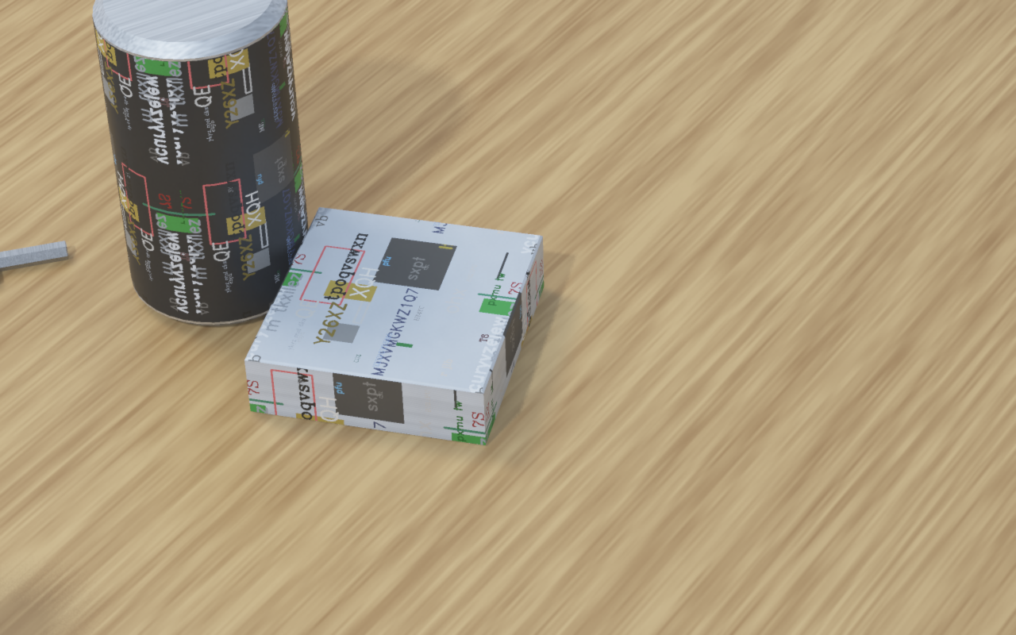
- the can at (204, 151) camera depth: 90.4 cm.
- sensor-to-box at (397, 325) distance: 91.6 cm.
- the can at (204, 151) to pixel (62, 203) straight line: 13.2 cm.
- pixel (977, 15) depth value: 110.0 cm.
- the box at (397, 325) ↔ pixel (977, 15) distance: 32.3 cm.
